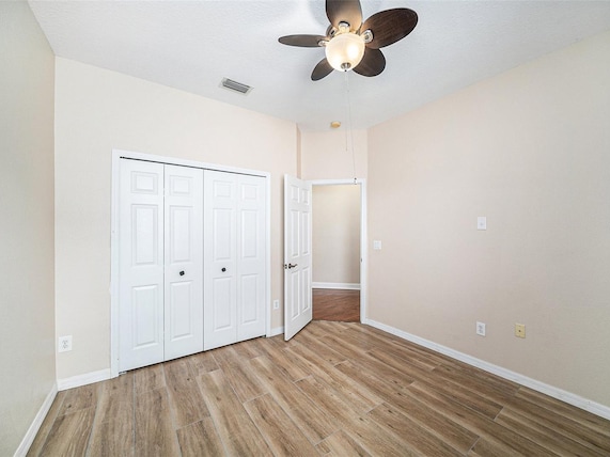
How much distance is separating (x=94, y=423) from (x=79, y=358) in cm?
65

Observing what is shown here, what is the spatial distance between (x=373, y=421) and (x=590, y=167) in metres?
2.41

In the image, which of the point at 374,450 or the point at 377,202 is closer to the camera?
the point at 374,450

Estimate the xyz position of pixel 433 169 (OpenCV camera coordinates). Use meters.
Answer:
(1.45, -0.67, 2.71)

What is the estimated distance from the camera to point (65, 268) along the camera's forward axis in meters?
1.99

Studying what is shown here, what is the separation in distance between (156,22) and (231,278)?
2.29 meters

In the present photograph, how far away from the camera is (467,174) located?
2.43 metres

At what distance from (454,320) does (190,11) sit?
3453mm

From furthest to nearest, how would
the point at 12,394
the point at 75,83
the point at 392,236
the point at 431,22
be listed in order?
the point at 392,236 → the point at 75,83 → the point at 431,22 → the point at 12,394

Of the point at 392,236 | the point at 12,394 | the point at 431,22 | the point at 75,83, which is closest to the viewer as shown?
the point at 12,394

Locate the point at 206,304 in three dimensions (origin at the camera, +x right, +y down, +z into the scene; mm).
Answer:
(-1062, 829, 2607)

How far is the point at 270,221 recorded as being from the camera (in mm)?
3019

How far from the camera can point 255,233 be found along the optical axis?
2.94 metres

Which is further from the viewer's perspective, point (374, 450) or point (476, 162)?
point (476, 162)

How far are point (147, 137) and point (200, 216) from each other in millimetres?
881

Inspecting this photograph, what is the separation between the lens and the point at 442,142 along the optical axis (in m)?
2.61

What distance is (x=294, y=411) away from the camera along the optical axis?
174cm

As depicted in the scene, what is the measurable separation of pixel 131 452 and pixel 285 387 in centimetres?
104

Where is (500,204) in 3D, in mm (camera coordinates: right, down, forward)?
(1802, -220, 2195)

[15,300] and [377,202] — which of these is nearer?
[15,300]

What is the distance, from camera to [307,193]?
11.1ft

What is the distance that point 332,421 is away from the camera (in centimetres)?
166

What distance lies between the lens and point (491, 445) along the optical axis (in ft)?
4.79
